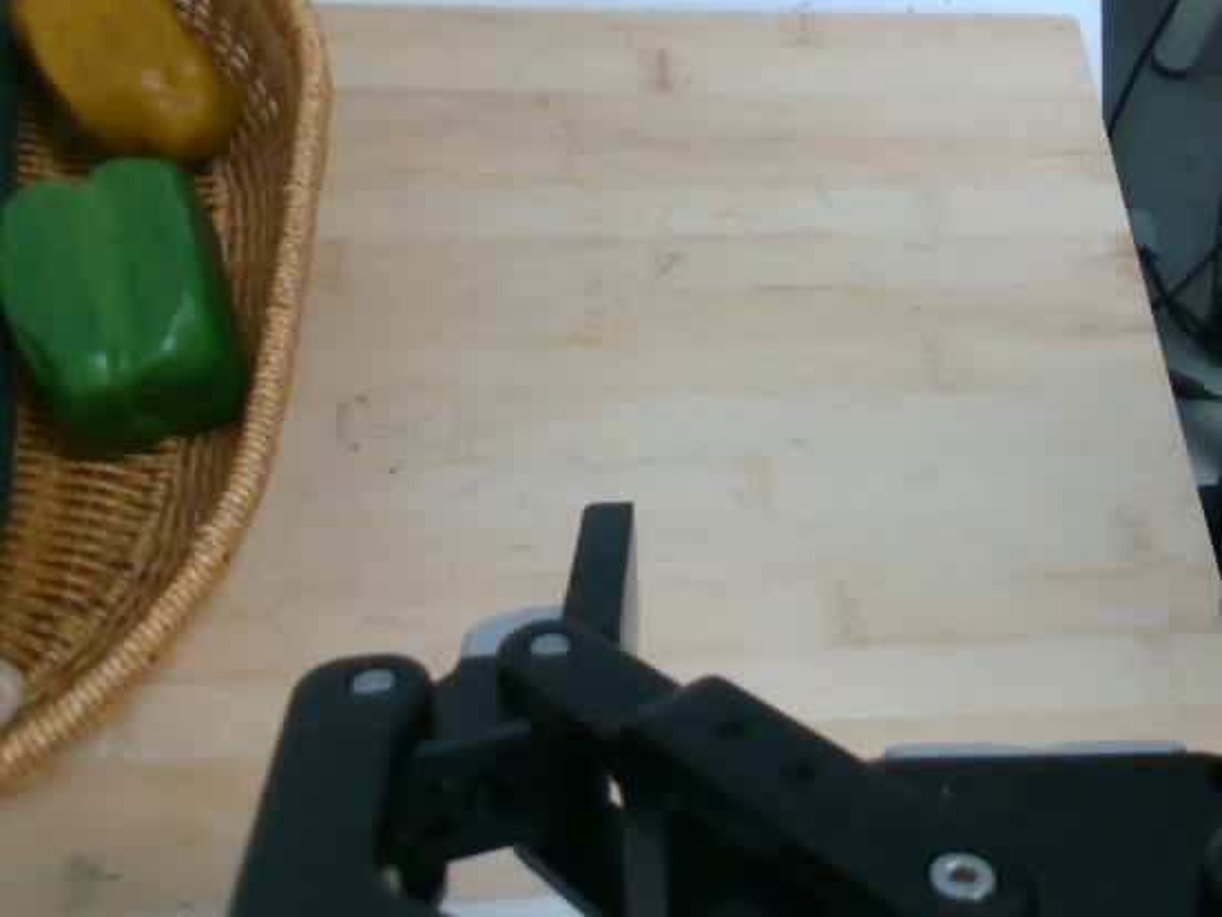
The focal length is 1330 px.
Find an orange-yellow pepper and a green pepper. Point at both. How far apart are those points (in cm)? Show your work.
Orange-yellow pepper: pixel (120, 52), depth: about 47.1 cm
Green pepper: pixel (116, 306), depth: about 41.0 cm
Offset across the image: about 9.6 cm
Depth offset = 47.1 - 41.0 = 6.1 cm
Total distance = sqrt(offset across the image^2 + depth offset^2) = sqrt(9.6^2 + 6.1^2) = 11.4 cm
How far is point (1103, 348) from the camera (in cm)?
52.1
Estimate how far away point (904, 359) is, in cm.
50.8
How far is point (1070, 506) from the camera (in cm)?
48.6
